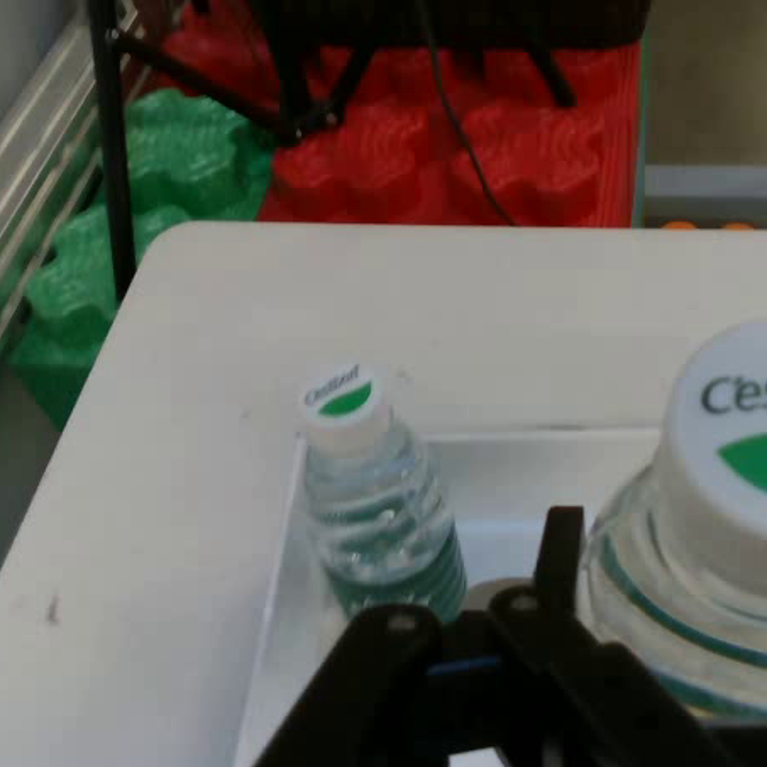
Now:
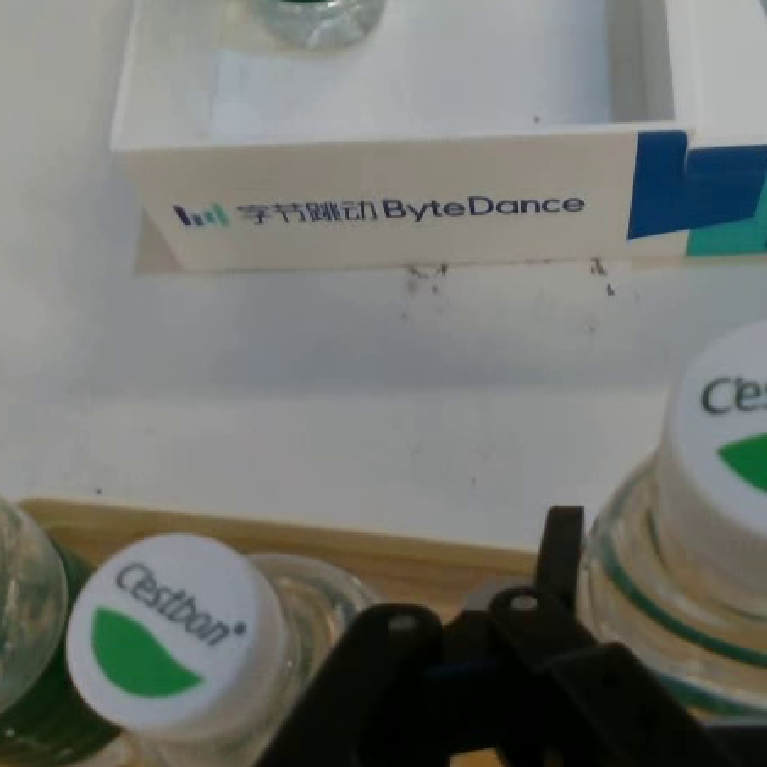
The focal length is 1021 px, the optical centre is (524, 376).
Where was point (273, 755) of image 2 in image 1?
on the gripper
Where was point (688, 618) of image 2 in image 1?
moved
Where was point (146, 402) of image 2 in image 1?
out of view
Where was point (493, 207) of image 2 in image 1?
out of view
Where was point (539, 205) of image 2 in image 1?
out of view
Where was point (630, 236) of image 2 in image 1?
out of view
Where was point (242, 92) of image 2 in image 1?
hidden
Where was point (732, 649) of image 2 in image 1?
moved
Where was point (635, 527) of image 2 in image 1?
moved
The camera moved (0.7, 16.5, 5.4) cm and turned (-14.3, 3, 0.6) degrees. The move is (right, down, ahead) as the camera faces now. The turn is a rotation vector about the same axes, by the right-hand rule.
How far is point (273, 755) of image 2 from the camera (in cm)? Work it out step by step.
In image 1: it moves with the camera, so can't triangulate
Depth by eye ≈ 10.8 cm
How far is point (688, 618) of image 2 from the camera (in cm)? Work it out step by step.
In image 1: it moved, so can't triangulate
Depth by eye ≈ 14.0 cm
